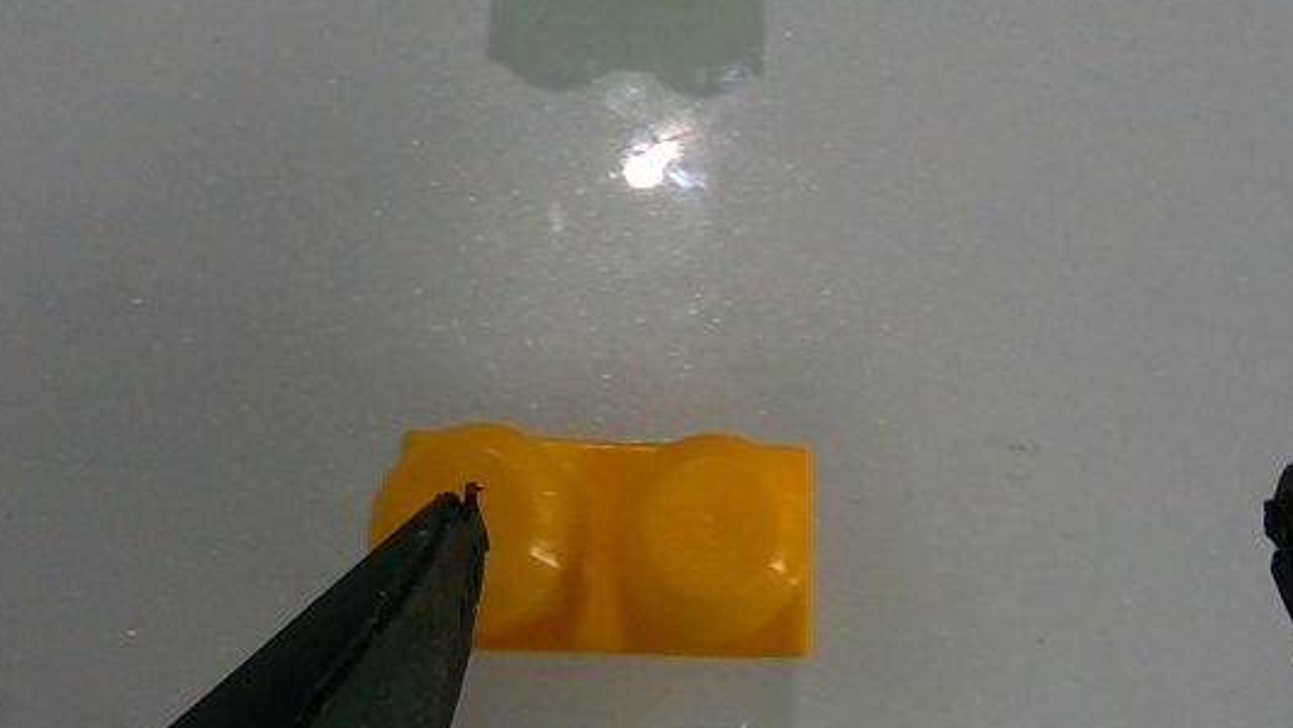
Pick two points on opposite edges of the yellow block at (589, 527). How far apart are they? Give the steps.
Real size ≈ 2.9 cm
Endpoints: (587, 653), (592, 442)
Size in the image = √((592 − 587)² + (653 − 442)²) = 211 px
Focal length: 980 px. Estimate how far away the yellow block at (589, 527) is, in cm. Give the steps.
Depth = focal length × real size / size in the image = 980 × 2.9 / 211 = 13.5 cm
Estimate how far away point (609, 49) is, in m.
0.227
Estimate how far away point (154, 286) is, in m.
0.196
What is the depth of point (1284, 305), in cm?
21.9
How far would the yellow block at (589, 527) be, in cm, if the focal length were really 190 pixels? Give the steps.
Depth = focal length × real size / size in the image = 190 × 2.9 / 211 = 2.6 cm
